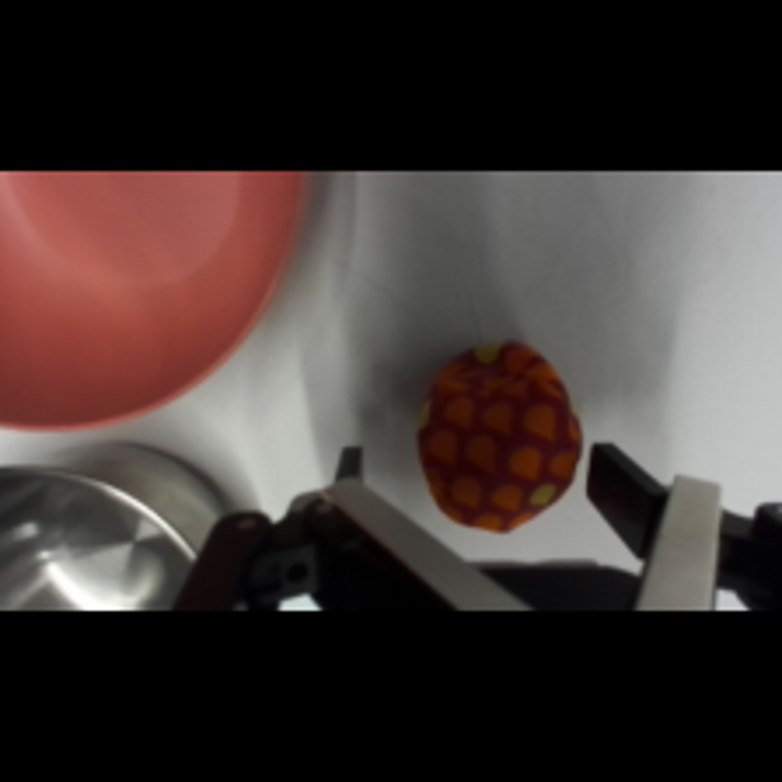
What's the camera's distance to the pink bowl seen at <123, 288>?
17.3 centimetres
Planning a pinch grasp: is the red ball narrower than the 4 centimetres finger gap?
no
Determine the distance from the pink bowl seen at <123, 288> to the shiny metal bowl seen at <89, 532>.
12.4 centimetres
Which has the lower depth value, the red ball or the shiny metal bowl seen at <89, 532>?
the red ball
